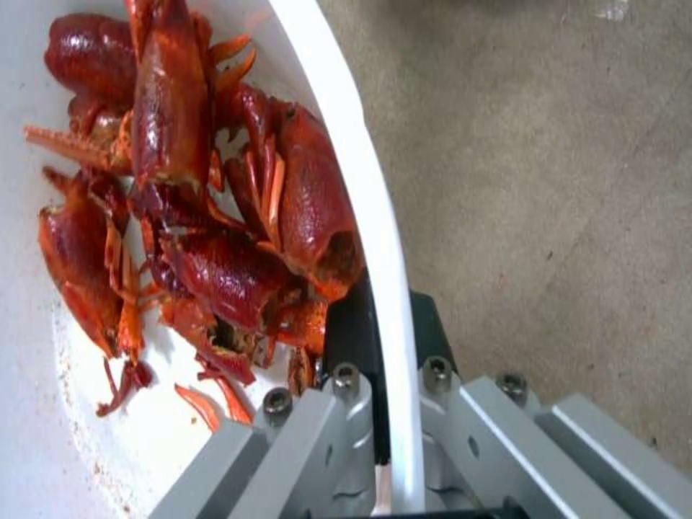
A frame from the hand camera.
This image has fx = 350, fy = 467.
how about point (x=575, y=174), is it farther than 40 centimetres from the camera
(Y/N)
Y.

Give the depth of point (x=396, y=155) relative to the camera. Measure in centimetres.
Close to 74.0 centimetres.

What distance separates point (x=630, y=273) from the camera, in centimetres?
Roughly 60.1 centimetres.

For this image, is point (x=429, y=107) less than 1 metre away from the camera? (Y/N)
Y.

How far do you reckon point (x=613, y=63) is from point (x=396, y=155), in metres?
Estimated: 0.385 metres.

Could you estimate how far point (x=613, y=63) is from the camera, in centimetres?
About 58.8 centimetres.

